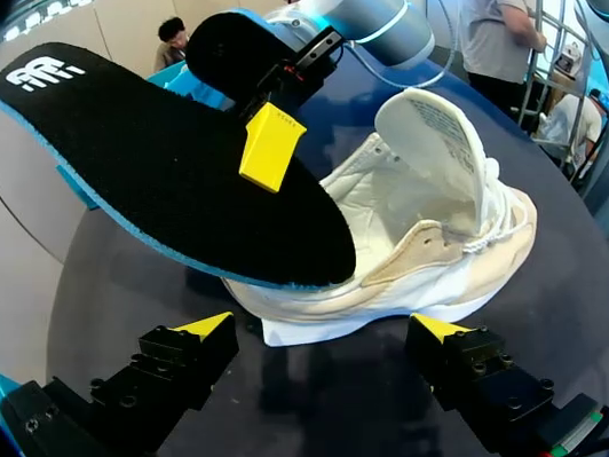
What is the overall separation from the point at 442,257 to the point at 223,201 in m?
0.108

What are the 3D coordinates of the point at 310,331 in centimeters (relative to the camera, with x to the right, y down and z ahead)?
(0.4, 7.7, 17.0)

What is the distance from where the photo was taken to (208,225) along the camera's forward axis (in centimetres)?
7.7

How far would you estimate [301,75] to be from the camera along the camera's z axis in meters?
0.144

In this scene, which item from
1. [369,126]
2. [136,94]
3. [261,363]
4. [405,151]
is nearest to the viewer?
[136,94]

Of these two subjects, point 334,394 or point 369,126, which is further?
point 369,126

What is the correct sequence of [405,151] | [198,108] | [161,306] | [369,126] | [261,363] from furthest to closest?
[369,126] > [161,306] > [261,363] > [405,151] > [198,108]

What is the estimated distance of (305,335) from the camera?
17.3cm

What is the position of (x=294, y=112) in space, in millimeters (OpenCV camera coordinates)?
(-6, -63, 122)

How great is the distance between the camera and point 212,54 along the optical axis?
0.136m

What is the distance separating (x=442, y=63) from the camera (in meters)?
1.041

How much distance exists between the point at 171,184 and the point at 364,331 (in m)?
0.176

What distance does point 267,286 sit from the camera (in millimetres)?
86

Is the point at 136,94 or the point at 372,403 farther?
the point at 372,403

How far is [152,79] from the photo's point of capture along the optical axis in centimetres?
48.9

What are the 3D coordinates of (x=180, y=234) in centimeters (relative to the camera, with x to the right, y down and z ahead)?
(-3.8, 0.2, 6.7)

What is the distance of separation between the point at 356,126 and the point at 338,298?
319 mm

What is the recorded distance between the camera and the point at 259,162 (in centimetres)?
10.6

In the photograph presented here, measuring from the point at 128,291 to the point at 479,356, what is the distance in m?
0.344

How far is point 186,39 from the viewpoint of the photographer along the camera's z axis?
1323mm

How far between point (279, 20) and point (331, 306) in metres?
0.261

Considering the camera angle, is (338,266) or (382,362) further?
(382,362)

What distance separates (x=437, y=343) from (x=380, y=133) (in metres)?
0.112
